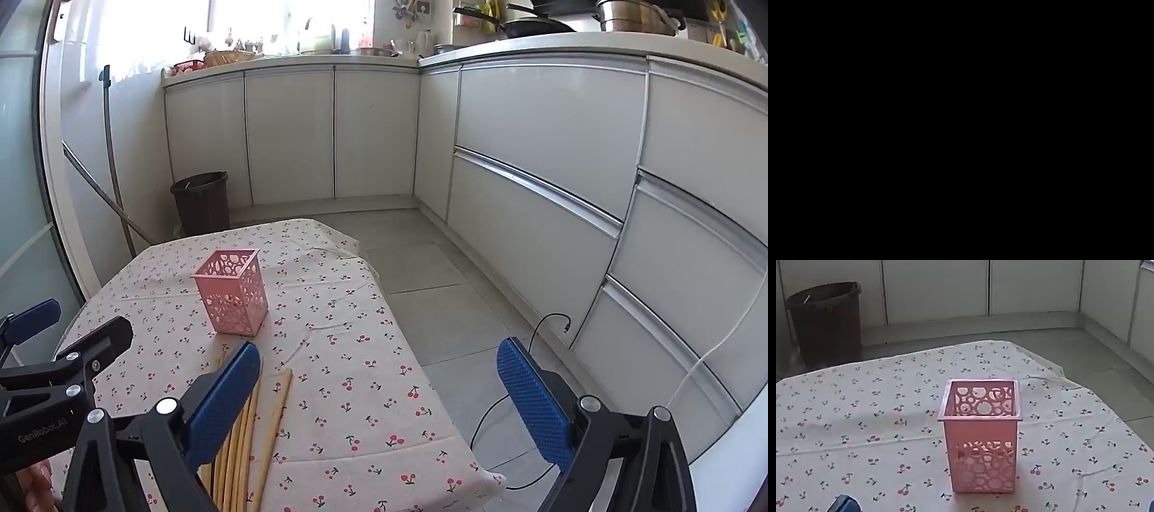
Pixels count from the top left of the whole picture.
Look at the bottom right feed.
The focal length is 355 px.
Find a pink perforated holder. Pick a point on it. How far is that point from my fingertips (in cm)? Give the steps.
Where the fingertips would meet: pixel (1006, 494), depth ≈ 13.1 cm
Pink perforated holder: pixel (982, 440), depth ≈ 33.5 cm
Forward = object depth − fingertip depth = 33.5 − 13.1 = 20.4 cm
Right of the fingertips ≈ -2.3 cm
Down from the fingertips ≈ 0.2 cm
Distance = √(forward² + right² + down²) = √(20.4² + (-2.3)² + 0.2²) = 20.5 cm
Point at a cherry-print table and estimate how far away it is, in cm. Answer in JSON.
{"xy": [870, 457], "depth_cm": 41.7}
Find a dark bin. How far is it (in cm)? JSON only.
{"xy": [826, 322], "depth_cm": 94.7}
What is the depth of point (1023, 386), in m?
0.558
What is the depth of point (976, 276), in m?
1.301
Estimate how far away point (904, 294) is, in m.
1.253
